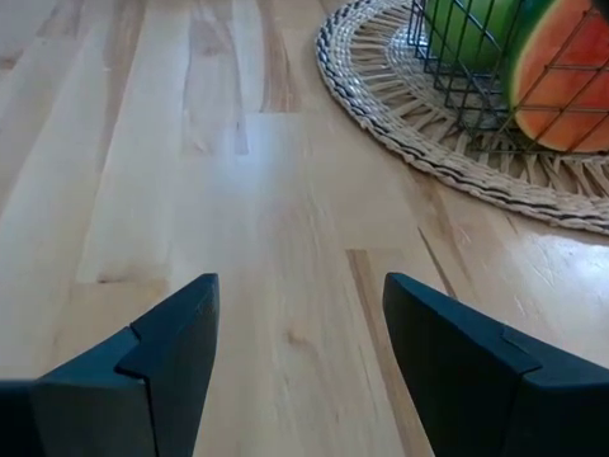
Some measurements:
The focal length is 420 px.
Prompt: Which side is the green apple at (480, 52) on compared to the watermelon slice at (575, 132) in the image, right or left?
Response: left

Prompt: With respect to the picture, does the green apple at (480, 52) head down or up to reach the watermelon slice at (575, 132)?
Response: down

